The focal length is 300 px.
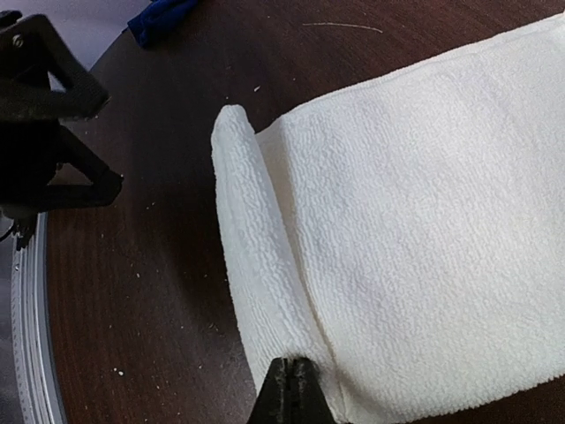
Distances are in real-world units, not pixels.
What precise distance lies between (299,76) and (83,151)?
0.424ft

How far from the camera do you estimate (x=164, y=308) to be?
0.475ft

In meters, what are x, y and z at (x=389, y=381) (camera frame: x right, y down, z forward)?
(0.035, 0.057, 0.086)

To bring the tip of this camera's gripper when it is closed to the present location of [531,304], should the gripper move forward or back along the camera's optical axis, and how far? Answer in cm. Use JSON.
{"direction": "back", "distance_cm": 1.9}

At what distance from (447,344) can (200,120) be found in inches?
6.86

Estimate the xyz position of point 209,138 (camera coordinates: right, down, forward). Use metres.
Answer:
(-0.045, -0.042, 0.167)

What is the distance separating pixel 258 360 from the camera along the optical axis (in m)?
0.097

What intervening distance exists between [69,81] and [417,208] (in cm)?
14.5

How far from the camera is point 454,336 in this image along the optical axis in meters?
0.081

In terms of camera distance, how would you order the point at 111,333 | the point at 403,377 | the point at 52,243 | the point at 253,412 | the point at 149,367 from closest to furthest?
the point at 253,412, the point at 403,377, the point at 149,367, the point at 111,333, the point at 52,243

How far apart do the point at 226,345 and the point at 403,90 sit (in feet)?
0.451

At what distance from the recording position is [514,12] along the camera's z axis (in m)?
0.100

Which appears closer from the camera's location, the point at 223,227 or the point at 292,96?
the point at 223,227

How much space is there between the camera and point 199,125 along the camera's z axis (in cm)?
17.5

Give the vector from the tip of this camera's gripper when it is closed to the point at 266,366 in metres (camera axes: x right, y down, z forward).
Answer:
(-0.009, -0.001, 0.002)

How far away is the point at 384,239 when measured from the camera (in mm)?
101

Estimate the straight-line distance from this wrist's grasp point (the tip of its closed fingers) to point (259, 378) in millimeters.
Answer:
14

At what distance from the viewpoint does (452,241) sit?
0.303 feet

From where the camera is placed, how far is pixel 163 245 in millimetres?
159

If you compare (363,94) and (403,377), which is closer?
(403,377)

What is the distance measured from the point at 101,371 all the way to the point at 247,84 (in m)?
0.214

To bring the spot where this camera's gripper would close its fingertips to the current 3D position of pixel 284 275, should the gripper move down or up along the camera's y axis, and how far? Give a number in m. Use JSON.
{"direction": "up", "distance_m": 0.033}

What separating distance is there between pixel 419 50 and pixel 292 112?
0.071m

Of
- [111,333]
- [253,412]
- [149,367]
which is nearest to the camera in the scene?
[253,412]

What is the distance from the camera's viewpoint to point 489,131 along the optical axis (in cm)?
9.6

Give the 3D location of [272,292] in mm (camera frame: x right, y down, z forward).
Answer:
(-5, 27, 97)

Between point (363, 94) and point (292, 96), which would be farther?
point (292, 96)
